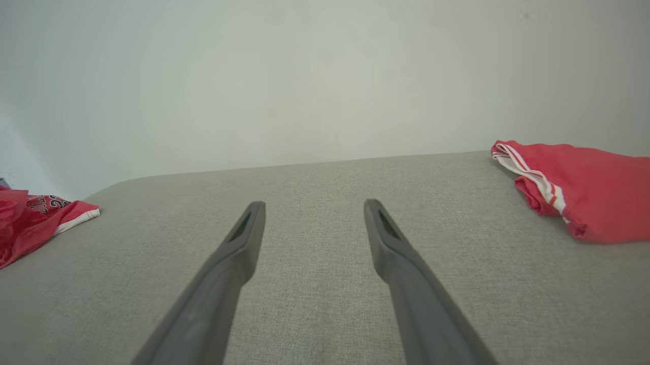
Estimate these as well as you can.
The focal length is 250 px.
[request] Which is farther out, the point at (402, 219) or the point at (162, 86)?
[reply] point at (162, 86)
[request] Which is farther out, the point at (359, 53) or the point at (563, 329)?
[reply] point at (359, 53)
[request] Which is farther out, the point at (601, 75) or the point at (565, 309)?
[reply] point at (601, 75)
